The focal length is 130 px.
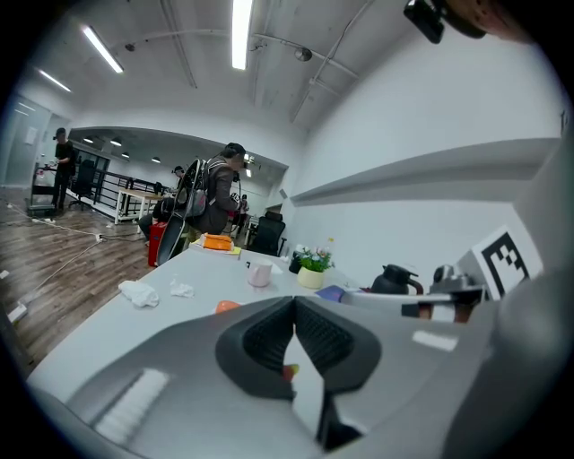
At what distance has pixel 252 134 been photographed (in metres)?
2.23

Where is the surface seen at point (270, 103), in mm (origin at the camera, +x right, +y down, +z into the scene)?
(-370, -2497, 2097)

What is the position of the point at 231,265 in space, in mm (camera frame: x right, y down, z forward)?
(-249, 159, 553)

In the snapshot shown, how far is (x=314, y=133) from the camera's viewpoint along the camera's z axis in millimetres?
2099

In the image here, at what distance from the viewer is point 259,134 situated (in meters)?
2.27

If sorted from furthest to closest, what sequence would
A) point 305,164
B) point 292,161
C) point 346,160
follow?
point 292,161
point 305,164
point 346,160

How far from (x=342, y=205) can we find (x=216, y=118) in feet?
9.15

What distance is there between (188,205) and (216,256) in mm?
500

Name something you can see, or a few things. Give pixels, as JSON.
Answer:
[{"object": "orange food", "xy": [226, 307]}]

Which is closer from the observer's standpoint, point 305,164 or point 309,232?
point 309,232

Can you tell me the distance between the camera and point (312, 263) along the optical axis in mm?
575

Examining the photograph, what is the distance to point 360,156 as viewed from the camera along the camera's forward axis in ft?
2.88

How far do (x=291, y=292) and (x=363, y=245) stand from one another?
68.0 centimetres

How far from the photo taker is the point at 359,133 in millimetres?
942

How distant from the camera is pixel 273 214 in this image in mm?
2412

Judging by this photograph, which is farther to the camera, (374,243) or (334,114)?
(334,114)

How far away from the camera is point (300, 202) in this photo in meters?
2.30

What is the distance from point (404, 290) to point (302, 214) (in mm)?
1777
